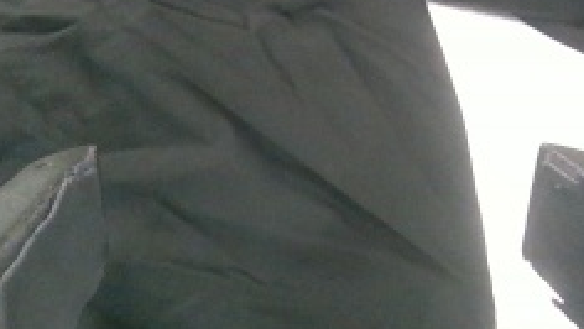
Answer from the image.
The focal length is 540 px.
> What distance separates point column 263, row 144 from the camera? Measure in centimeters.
about 14.0cm
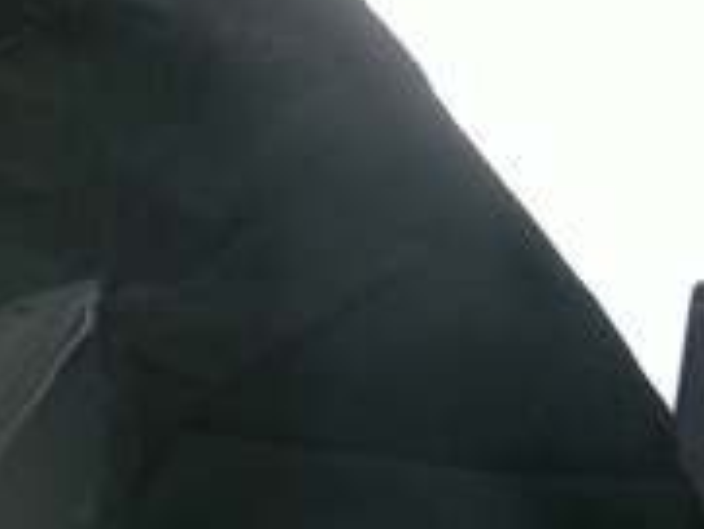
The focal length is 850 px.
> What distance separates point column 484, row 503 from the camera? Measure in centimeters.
about 12.1cm
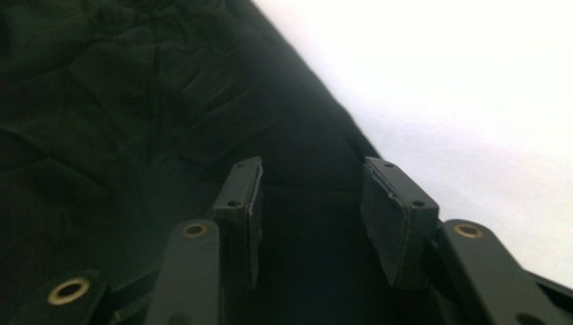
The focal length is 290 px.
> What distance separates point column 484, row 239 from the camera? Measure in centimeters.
about 6.3cm
